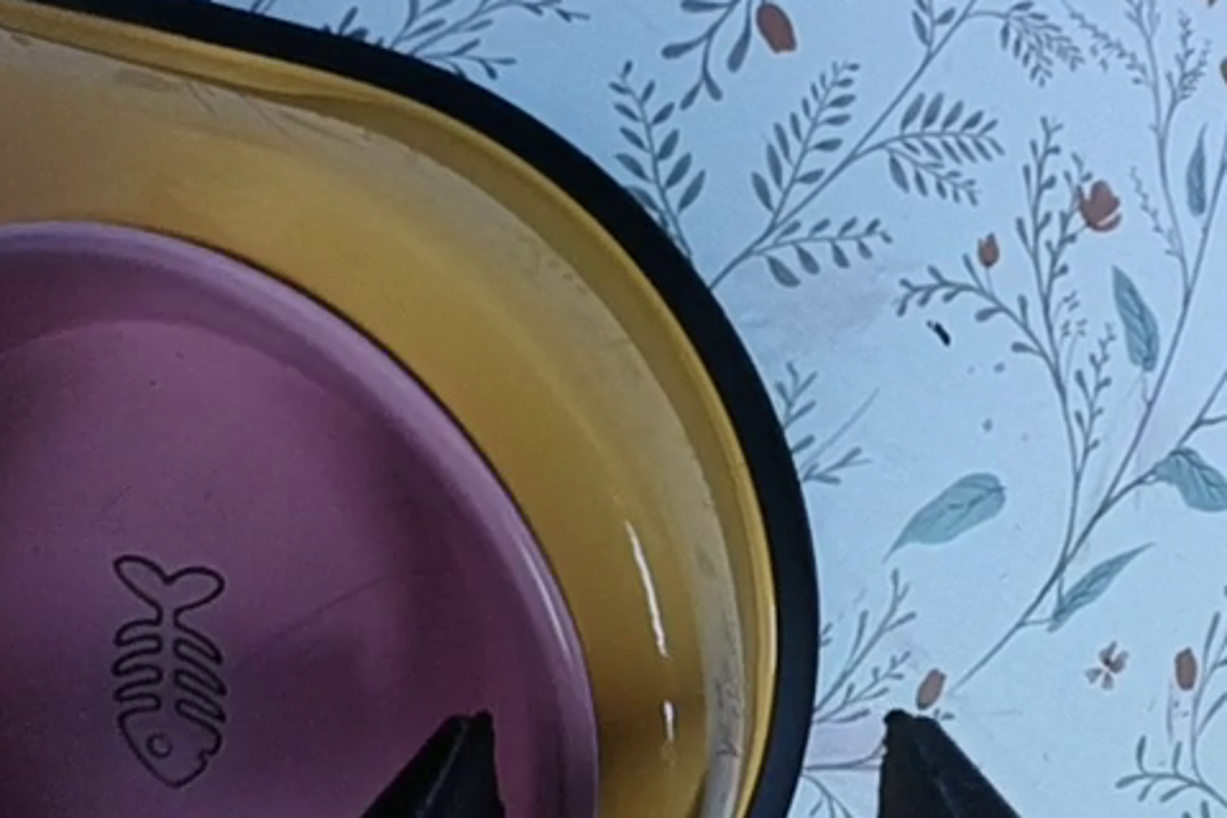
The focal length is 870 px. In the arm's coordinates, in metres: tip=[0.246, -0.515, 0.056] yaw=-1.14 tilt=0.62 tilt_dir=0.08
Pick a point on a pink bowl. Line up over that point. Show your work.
Pink bowl: pixel (203, 566)
Going straight down, the gripper lands at: (621, 658)
Error right in the image ≈ -0.063 m
Error up in the image ≈ 0.018 m
Image right, in the arm's axes = (cos(yaw), sin(yaw)) = (cos(-1.14), sin(-1.14)) = (0.418, -0.909)
Image up, in the arm's axes = (-sin(yaw), cos(yaw)) = (0.909, 0.418)
Move = error right × image right + error up × image up = -0.063 × (0.418, -0.909) + 0.018 × (0.909, 0.418) = (-0.010, 0.065) m
New position = tip + move = (0.246, -0.515) + (-0.010, 0.065) = (0.236, -0.450) m
Distance to move = √((-0.010)² + 0.065²) = 0.066 m
Lined up before moving (within 0.02 m)? 0.066 ≥ 0.02, so no
